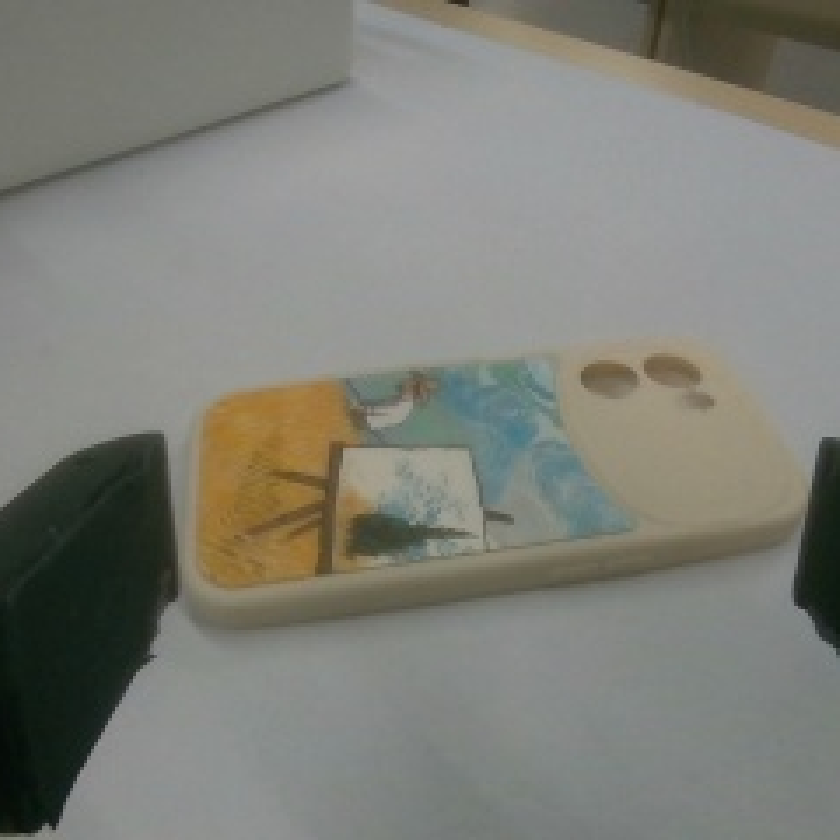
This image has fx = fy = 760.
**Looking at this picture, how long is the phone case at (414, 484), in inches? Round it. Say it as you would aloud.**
Seven inches

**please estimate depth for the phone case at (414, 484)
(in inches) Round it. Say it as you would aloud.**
Eight inches

